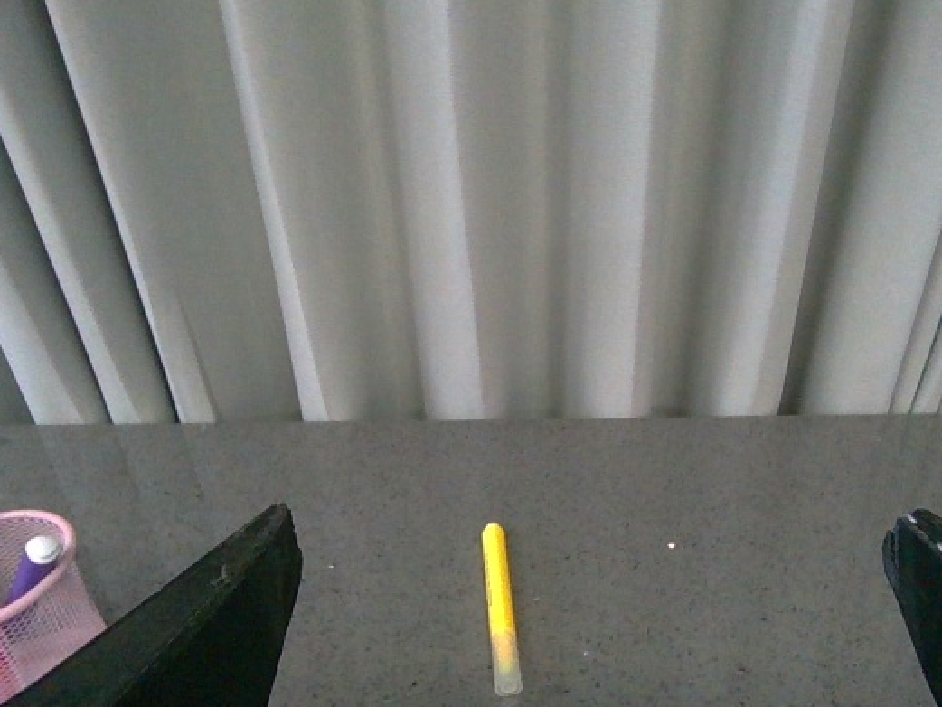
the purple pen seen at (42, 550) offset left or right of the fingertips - left by 24.7 cm
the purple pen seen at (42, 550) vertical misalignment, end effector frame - down by 18.6 cm
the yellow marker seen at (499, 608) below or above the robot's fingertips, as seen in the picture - below
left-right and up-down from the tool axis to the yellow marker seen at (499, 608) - left by 2.4 cm / down by 28.9 cm
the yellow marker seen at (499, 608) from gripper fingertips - 37.7 cm
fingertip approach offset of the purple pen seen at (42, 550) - 18.4 cm
